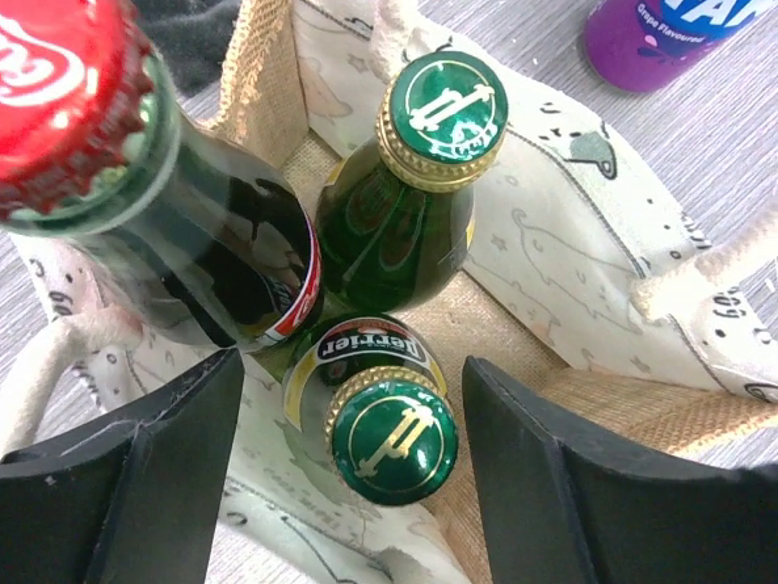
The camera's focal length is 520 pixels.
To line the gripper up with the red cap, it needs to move 0.024 metres left.
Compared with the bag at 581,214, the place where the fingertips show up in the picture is lower.
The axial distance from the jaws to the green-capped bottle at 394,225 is 0.030 metres.
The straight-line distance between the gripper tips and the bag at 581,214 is 0.095 metres.
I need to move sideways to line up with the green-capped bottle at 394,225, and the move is 0.012 metres right.
